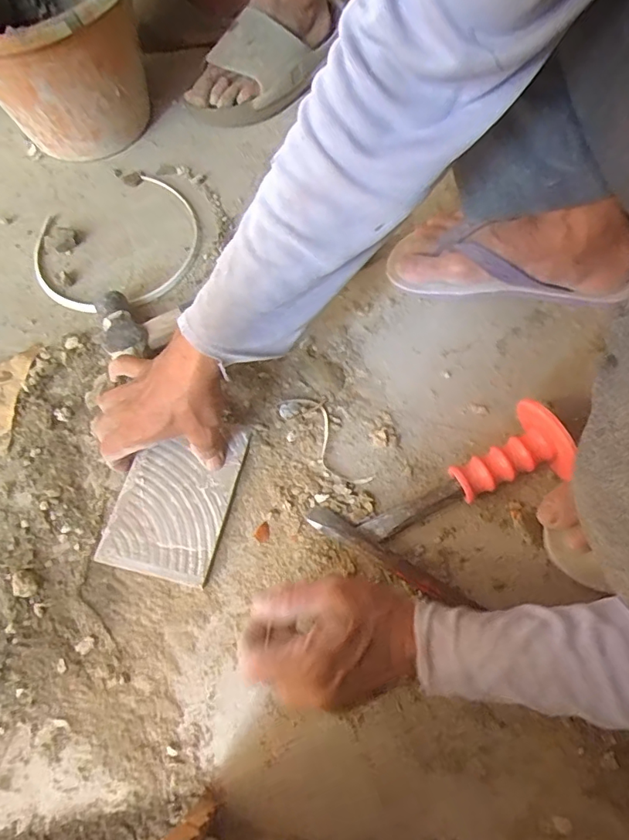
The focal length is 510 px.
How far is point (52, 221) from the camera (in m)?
0.57
